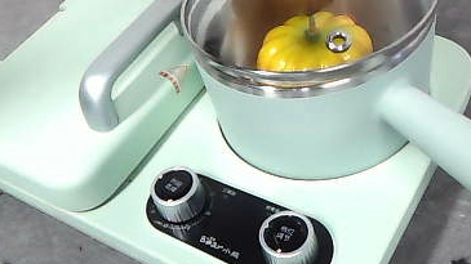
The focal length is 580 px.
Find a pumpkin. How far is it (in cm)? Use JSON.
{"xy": [306, 49], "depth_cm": 37.8}
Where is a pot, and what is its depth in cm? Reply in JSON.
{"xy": [324, 125], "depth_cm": 34.3}
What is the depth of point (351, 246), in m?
0.347
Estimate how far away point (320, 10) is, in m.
0.392
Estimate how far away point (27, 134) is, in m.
0.423
